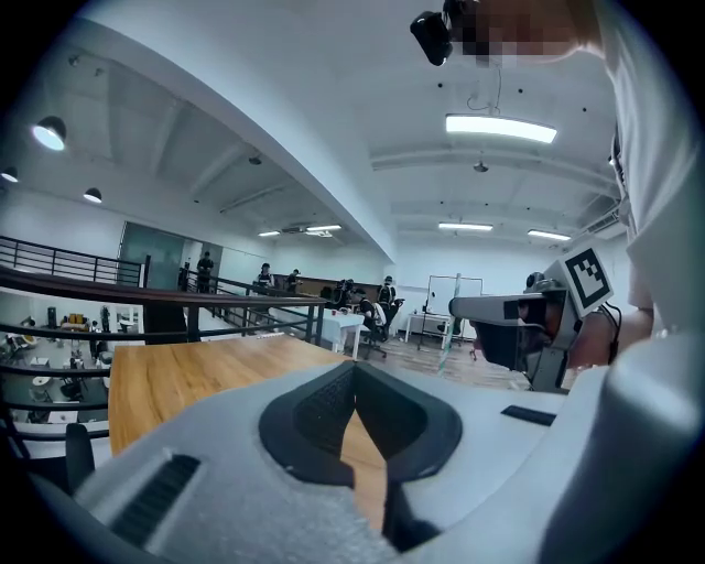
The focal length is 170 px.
Find the depth of the spot at (462,326).
1) 0.96 m 2) 2.00 m 3) 4.16 m
Answer: 3
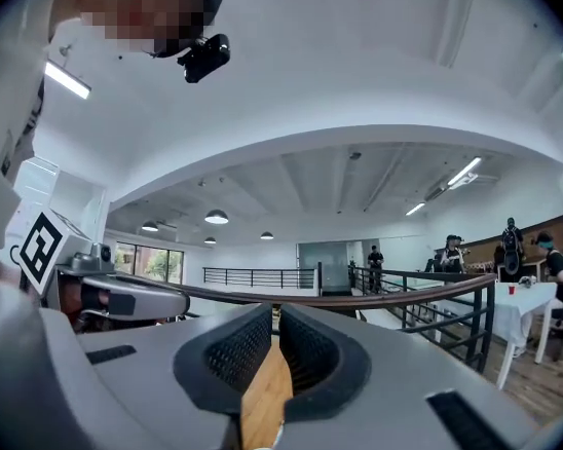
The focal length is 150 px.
Find the depth of the spot at (287,172).
1) 4.01 m 2) 2.09 m
Answer: 1
